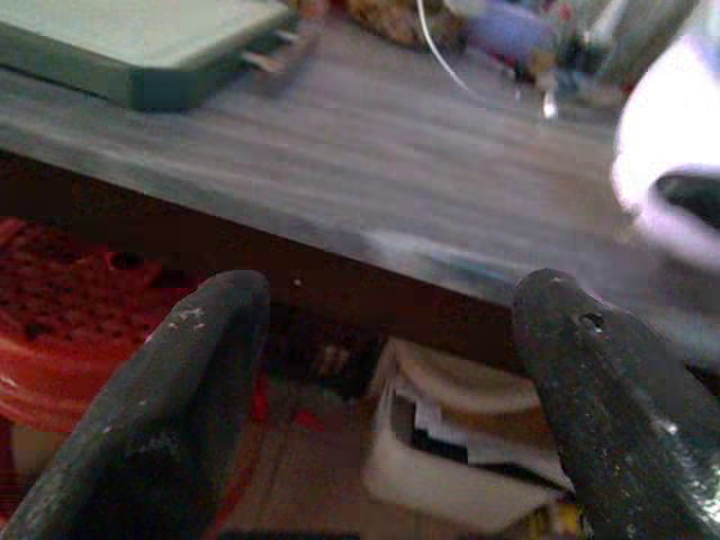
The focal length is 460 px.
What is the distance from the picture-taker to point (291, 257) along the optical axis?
21.6 cm

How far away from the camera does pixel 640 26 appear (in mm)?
655

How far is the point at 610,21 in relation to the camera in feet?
2.075

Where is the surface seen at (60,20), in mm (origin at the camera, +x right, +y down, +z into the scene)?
(-155, -127, 230)

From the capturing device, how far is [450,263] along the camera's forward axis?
0.211m

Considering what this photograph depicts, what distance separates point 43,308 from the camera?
1.313 feet

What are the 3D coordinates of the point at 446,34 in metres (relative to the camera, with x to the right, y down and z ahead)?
(0.100, -0.286, 0.546)

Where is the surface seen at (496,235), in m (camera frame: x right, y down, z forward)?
(0.068, -0.018, 0.232)

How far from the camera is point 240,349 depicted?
78mm

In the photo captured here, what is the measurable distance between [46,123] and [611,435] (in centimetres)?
23.8

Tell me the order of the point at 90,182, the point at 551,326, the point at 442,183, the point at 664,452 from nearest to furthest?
1. the point at 664,452
2. the point at 551,326
3. the point at 90,182
4. the point at 442,183

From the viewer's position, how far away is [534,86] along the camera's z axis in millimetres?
529

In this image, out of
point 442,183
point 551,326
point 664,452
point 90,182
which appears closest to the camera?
point 664,452

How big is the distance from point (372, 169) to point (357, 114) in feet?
0.233

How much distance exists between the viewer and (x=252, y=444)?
819 mm

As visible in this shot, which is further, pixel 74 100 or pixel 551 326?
pixel 74 100

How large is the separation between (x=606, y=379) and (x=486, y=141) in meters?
0.296

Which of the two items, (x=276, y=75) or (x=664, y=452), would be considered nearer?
(x=664, y=452)

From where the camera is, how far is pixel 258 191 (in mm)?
207

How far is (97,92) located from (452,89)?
0.294 meters

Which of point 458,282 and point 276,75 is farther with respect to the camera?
point 276,75

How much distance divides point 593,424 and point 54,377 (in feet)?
1.488

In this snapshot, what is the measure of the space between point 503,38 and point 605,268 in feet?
1.480
